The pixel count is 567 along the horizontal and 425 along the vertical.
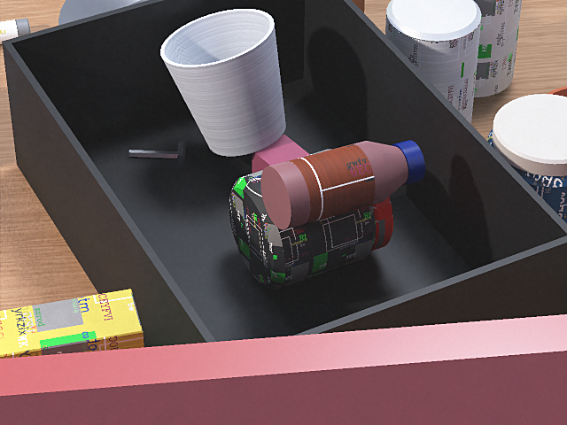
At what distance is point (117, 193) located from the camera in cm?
137.5

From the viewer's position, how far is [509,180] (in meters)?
1.215

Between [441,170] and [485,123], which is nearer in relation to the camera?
[441,170]

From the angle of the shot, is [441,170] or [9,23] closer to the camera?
[441,170]

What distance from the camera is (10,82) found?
134.2 cm

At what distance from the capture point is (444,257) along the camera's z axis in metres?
1.322

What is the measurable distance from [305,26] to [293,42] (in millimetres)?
18

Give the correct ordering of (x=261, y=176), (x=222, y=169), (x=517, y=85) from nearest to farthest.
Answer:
1. (x=261, y=176)
2. (x=222, y=169)
3. (x=517, y=85)

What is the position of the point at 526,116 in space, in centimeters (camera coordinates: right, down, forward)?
(17.2, -6.8, 125.1)

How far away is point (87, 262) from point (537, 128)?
34.0 centimetres

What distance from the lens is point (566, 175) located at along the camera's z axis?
1225 mm

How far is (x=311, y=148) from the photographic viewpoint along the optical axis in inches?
55.83

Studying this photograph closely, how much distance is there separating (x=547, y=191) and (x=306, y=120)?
279 millimetres

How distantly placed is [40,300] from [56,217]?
0.261 feet

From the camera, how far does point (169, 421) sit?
698 millimetres

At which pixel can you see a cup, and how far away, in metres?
[233, 85], 1.320 metres

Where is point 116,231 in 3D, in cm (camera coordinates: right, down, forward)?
(-11.3, 1.3, 119.9)

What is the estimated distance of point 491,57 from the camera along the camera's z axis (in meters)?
1.440
